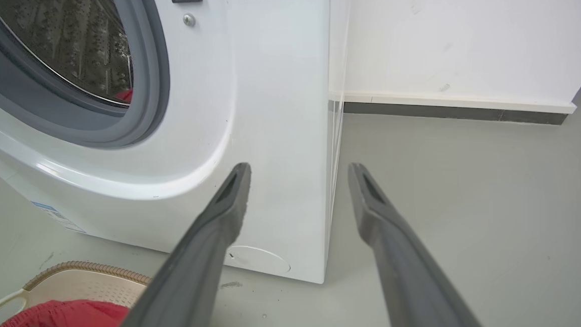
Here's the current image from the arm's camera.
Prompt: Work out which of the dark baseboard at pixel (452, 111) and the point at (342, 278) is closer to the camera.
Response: The point at (342, 278).

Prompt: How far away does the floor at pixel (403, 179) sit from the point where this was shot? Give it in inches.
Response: 25.1 inches.

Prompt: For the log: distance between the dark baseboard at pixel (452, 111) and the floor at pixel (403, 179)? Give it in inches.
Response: 12.9 inches.

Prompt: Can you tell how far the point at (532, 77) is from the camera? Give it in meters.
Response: 0.639 meters.

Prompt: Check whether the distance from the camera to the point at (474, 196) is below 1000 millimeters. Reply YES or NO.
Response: YES.

